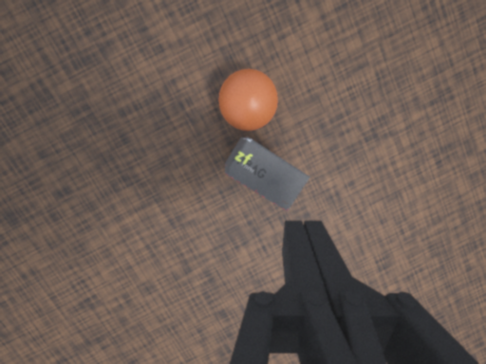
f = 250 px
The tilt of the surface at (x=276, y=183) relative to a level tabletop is 0 deg.
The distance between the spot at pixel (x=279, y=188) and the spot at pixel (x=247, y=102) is 5.6cm.
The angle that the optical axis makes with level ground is 79 deg.
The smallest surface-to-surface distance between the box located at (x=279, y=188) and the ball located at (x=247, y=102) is 0.5cm.
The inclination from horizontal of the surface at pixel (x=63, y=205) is 0 deg.
